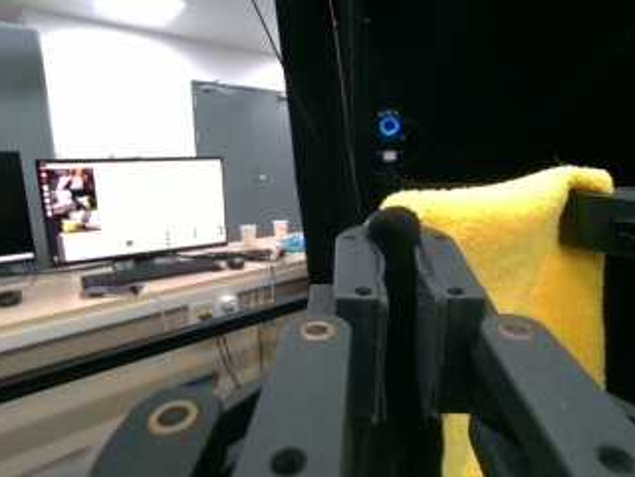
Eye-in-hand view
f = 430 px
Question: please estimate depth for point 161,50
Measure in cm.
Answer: About 372.8 centimeters.

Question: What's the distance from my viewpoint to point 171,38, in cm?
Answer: About 377.3 centimeters.

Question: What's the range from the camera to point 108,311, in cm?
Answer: About 123.7 centimeters.

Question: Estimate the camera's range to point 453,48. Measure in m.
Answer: About 1.148 meters.

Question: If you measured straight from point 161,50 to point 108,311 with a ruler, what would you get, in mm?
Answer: About 3153 millimeters.

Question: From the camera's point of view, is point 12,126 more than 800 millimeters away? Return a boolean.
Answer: True

